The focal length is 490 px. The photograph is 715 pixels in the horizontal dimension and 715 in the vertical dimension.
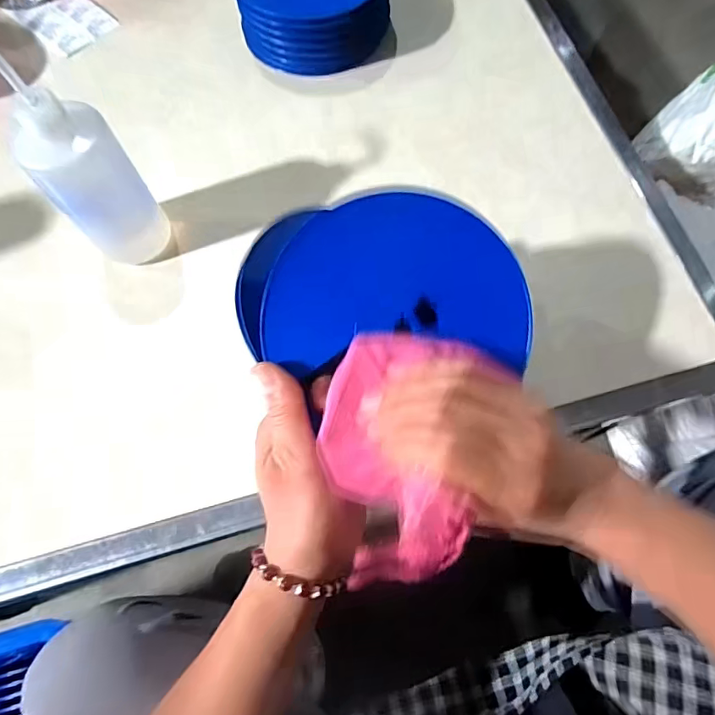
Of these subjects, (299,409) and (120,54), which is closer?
(299,409)

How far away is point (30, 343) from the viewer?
0.465 metres

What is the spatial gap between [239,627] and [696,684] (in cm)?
32.7

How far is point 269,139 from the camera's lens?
1.790ft

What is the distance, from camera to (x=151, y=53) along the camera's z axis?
61.2 centimetres

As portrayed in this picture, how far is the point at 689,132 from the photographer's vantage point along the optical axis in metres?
0.637

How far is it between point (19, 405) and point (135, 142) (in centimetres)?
29.1

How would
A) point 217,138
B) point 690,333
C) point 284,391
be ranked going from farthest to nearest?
point 217,138 > point 690,333 > point 284,391

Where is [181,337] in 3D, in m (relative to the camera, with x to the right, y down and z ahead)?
(-0.165, -0.020, 0.475)

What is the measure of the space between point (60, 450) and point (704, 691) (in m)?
0.533

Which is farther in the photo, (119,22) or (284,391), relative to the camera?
(119,22)

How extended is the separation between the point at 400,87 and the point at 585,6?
3.947ft

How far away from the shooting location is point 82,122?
0.379 meters

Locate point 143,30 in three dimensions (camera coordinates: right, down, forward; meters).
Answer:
(-0.266, -0.411, 0.628)

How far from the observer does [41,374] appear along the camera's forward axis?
447 mm

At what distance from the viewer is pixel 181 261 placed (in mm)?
504

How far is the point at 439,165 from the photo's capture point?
0.524 m

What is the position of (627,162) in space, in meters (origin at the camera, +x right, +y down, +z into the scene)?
(0.302, -0.217, 0.517)

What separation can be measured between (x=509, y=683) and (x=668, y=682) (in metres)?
0.130

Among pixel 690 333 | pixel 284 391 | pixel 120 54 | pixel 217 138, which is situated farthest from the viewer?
pixel 120 54

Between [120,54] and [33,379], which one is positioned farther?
[120,54]

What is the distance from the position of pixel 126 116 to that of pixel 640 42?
1.373 metres

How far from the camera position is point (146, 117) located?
55.7 centimetres
